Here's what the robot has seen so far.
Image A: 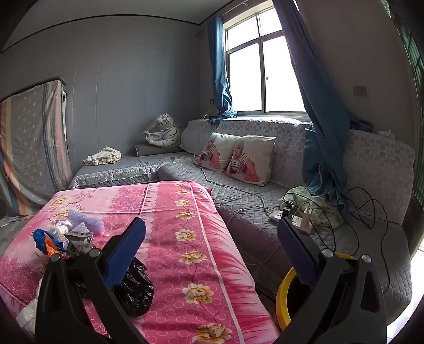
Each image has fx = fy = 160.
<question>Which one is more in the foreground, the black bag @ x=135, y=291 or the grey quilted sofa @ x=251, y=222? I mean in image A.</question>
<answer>Between the black bag @ x=135, y=291 and the grey quilted sofa @ x=251, y=222, the one closer to the camera is the black bag.</answer>
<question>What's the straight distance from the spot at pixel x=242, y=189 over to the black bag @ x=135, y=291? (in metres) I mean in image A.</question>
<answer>The 3D distance between the spot at pixel x=242, y=189 and the black bag @ x=135, y=291 comes to 0.909 m.</answer>
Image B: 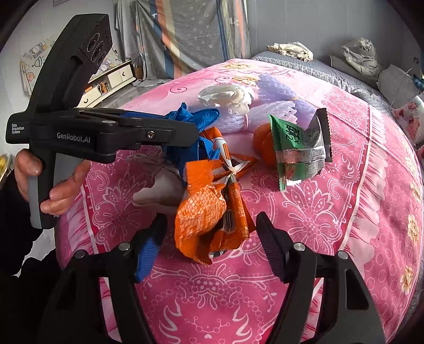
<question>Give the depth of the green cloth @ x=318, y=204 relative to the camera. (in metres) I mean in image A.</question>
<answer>Measured from the camera, the green cloth @ x=318, y=204 is 0.626 m away.</answer>
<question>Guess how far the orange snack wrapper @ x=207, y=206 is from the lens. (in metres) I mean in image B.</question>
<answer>The range from the camera to the orange snack wrapper @ x=207, y=206 is 0.097 m.</answer>
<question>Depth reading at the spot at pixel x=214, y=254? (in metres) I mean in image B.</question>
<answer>The distance from the camera to the spot at pixel x=214, y=254 is 0.120 m.</answer>
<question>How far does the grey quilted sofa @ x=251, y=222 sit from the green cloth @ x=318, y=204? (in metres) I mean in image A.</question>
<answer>A string stretched from the green cloth @ x=318, y=204 to the grey quilted sofa @ x=251, y=222 would measure 0.329 m.</answer>
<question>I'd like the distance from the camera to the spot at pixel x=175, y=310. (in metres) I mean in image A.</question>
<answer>The range from the camera to the spot at pixel x=175, y=310 is 0.178 m.</answer>
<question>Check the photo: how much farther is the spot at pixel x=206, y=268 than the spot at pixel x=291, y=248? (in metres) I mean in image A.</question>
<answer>The distance from the camera to the spot at pixel x=206, y=268 minus the distance to the spot at pixel x=291, y=248 comes out to 0.185 m.</answer>
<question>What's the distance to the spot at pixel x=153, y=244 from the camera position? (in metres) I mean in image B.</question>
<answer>Relative to the camera, the spot at pixel x=153, y=244 sits at a depth of 0.085 m.</answer>
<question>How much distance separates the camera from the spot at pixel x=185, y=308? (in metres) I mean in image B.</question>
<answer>Relative to the camera, the spot at pixel x=185, y=308 sits at a depth of 0.089 m.</answer>
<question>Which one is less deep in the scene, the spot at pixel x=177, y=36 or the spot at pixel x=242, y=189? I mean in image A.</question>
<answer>Of the spot at pixel x=177, y=36 and the spot at pixel x=242, y=189, the lower depth value goes to the spot at pixel x=242, y=189.</answer>
